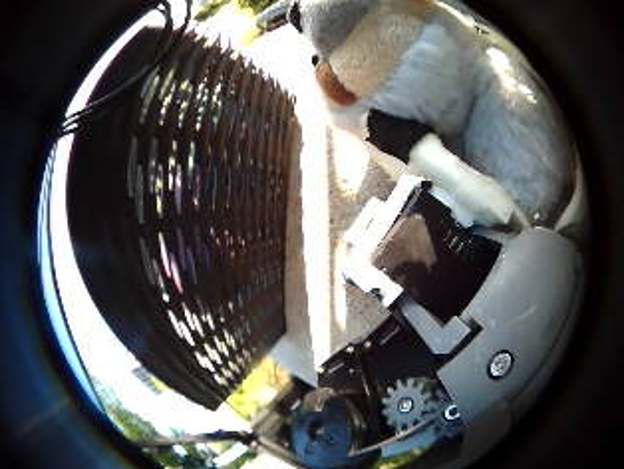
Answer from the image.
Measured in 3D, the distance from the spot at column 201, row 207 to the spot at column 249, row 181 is 3.4 cm.
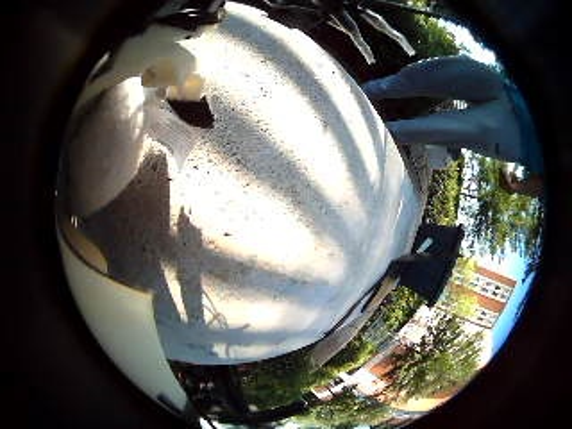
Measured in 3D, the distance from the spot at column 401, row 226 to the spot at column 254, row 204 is 46.2 cm.
